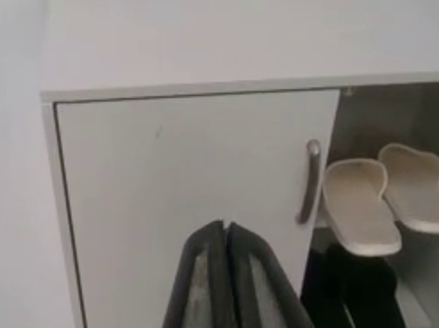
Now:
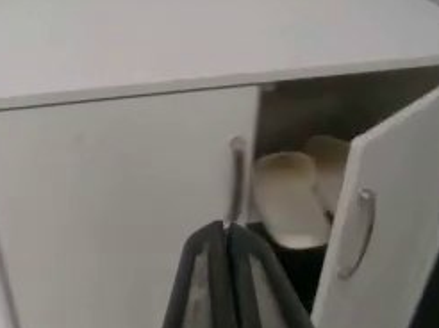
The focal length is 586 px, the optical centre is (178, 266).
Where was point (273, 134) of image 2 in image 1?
[351, 140]
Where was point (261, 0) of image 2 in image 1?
[345, 6]
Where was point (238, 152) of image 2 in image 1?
[313, 156]
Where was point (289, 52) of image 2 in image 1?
[372, 58]
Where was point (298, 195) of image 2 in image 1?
[369, 202]
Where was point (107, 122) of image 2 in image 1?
[188, 118]
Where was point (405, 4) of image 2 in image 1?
out of view
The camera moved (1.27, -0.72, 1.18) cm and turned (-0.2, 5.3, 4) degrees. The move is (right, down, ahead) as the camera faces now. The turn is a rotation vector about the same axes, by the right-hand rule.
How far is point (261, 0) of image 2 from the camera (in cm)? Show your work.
Same point in image 1: (345, 6)
Lens distortion: small
Corrected for the turn = (345, 6) rotated by (0.2, -5.3, -4) degrees = (270, 0)
Parallax in x = 270 − 261 = 9 px, too small to triangulate
Estimated depth ≈ 68.0 cm
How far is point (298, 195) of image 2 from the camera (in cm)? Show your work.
Same point in image 1: (369, 202)
Lens distortion: small
Corrected for the turn = (369, 202) rotated by (0.2, -5.3, -4) degrees = (306, 191)
Parallax in x = 306 − 298 = 8 px, too small to triangulate
Estimated depth ≈ 75.5 cm
